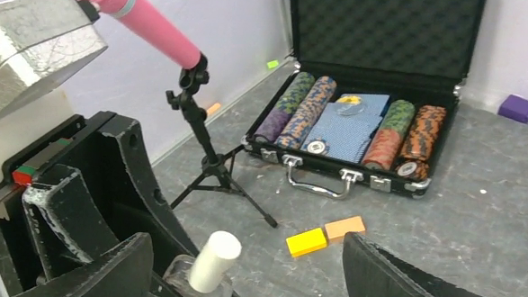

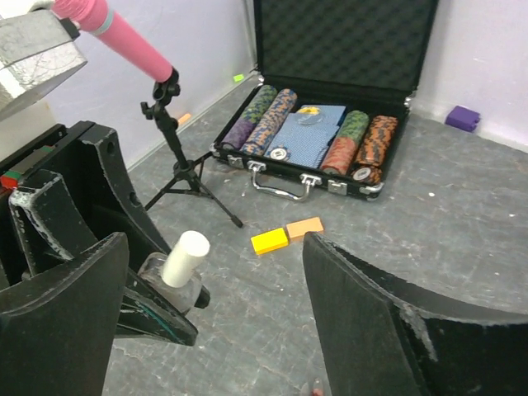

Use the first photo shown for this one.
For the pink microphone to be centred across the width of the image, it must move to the right.
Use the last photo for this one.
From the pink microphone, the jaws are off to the right as seen in the photo.
